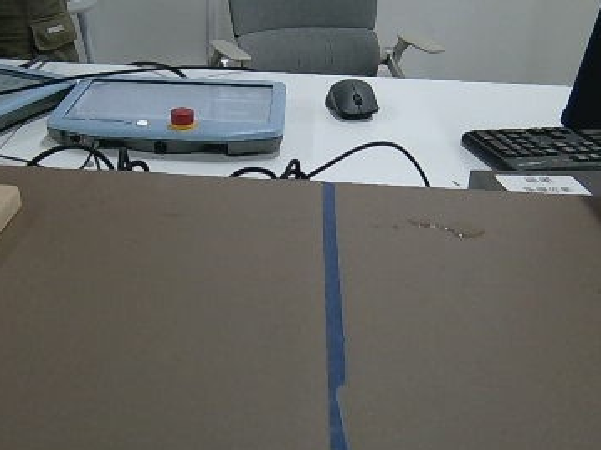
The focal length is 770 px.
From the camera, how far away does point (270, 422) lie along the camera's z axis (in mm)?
379

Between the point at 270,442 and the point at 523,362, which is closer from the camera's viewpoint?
the point at 270,442

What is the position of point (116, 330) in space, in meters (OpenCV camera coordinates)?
(-0.106, 0.061, 0.440)

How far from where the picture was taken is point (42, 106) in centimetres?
103.9

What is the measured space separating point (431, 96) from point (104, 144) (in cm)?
52.8

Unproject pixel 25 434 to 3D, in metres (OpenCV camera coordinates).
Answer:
(-0.131, 0.100, 0.359)

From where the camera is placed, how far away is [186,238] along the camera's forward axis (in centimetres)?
54.4

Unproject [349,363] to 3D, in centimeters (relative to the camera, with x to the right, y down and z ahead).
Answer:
(2.7, 7.7, 42.6)

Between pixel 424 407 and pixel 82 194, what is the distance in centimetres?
32.8

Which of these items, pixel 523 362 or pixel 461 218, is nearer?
pixel 523 362

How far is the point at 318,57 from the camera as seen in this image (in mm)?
2069

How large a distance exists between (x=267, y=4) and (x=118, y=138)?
1226mm

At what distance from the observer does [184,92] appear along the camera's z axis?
3.518 ft

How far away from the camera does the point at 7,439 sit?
355 mm

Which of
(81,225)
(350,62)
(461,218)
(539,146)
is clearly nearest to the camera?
(81,225)

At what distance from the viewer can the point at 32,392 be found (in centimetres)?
38.5

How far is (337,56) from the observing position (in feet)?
6.862

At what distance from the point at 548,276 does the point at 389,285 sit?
0.111m

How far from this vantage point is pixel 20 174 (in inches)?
24.38

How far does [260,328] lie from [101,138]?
1.841 feet

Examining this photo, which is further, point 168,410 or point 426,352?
point 426,352

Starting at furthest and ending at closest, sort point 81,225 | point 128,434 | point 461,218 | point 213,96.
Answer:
point 213,96
point 461,218
point 81,225
point 128,434

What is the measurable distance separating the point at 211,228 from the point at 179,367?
0.167 meters
